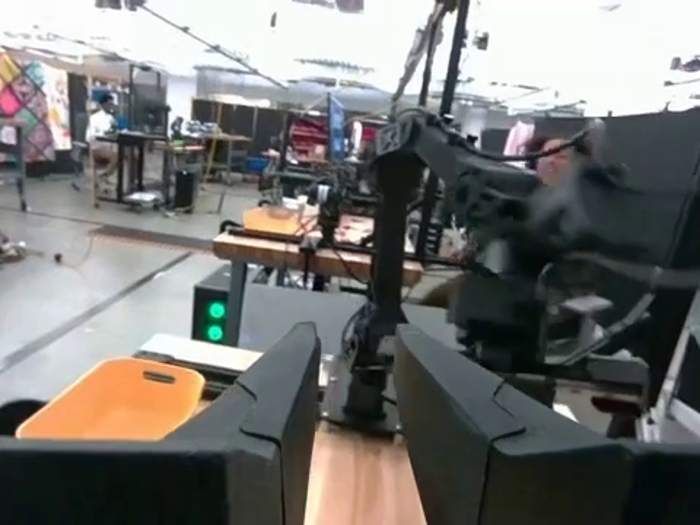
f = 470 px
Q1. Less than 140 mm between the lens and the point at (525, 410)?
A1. yes

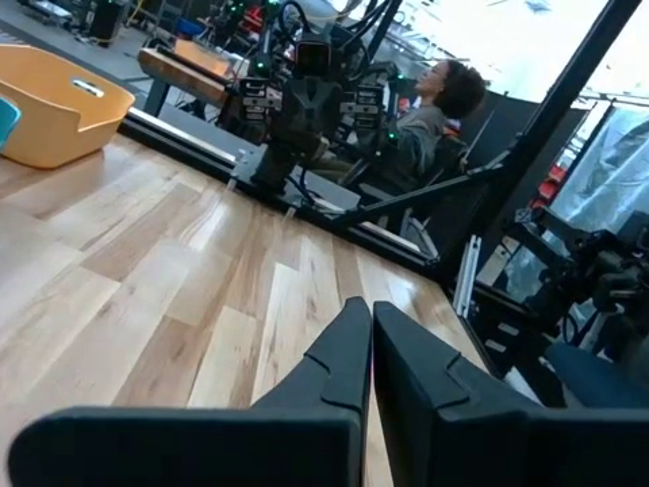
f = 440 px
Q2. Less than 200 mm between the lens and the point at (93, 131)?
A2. no

